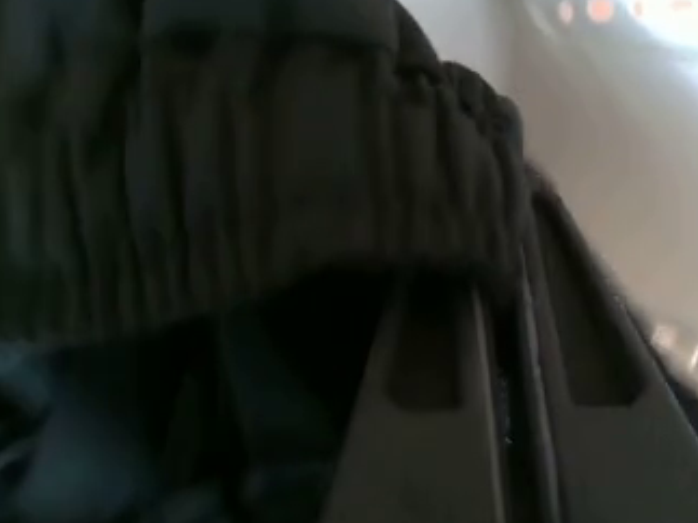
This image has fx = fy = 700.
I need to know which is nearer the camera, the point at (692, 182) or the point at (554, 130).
the point at (692, 182)
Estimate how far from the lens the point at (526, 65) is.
Estimated at 50.2 cm.
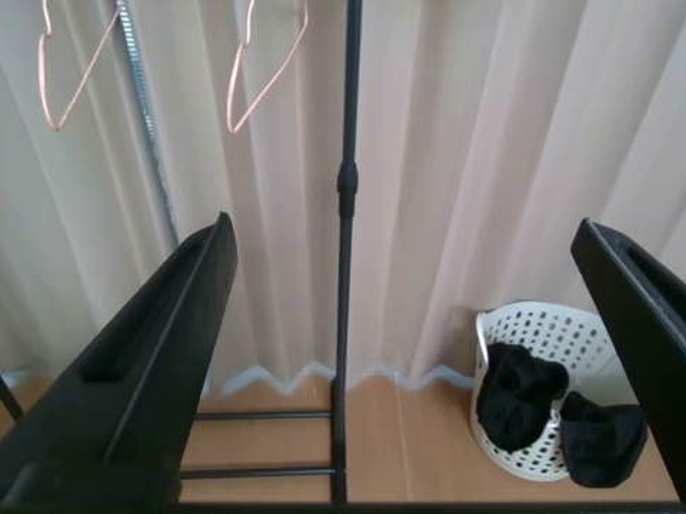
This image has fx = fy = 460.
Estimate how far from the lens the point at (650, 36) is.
Estimated at 76.3 cm.
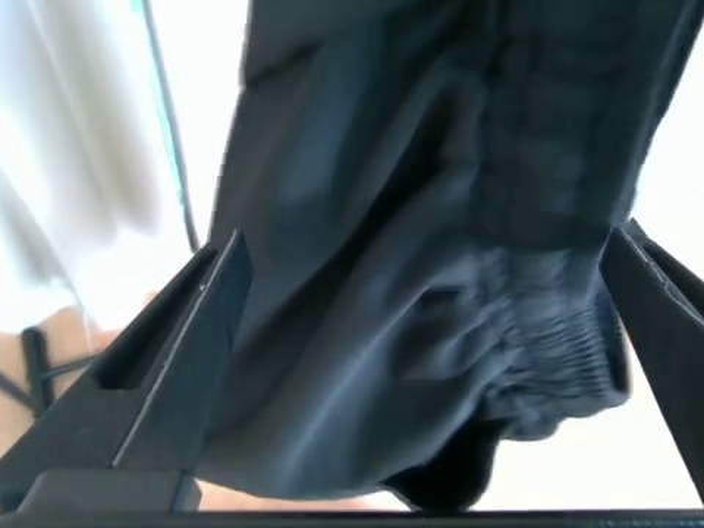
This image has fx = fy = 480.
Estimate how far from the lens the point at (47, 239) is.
Estimated at 89.3 cm.
